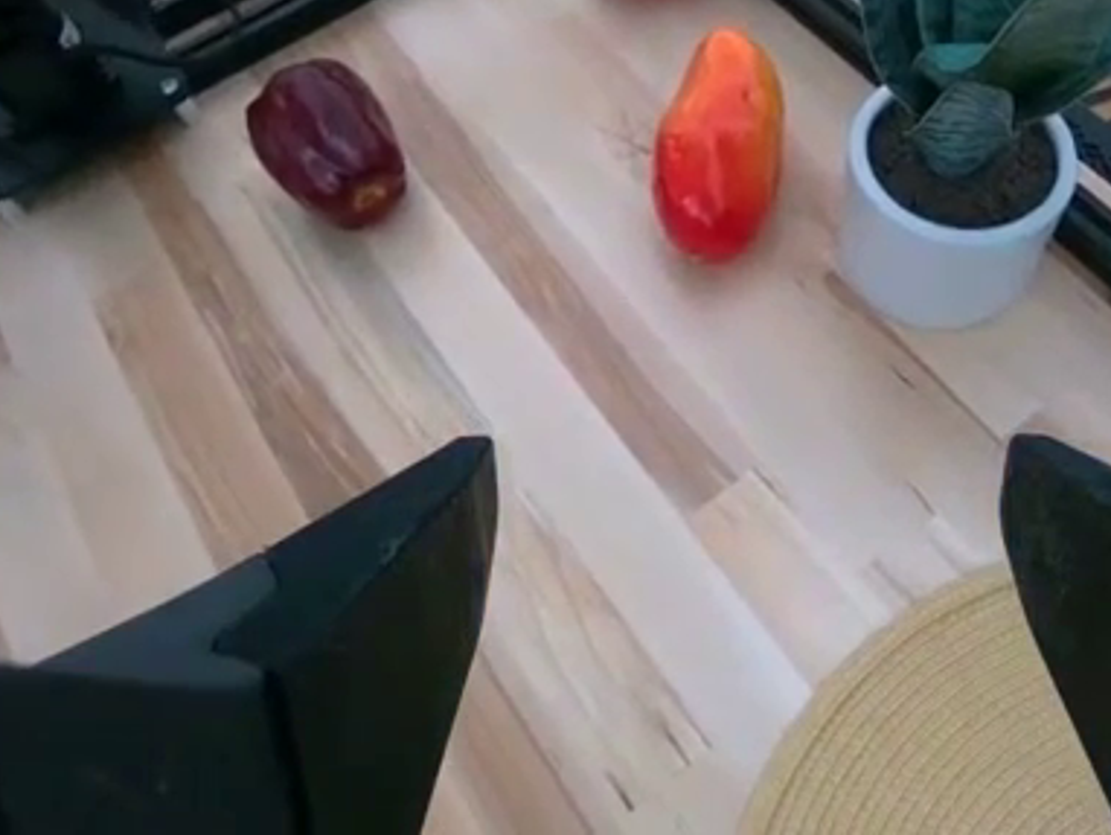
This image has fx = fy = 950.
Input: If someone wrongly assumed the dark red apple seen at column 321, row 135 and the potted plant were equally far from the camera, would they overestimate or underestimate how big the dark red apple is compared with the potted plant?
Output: underestimate
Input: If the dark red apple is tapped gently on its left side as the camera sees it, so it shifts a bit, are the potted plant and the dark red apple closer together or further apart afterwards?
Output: closer together
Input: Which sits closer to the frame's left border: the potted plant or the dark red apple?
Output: the dark red apple
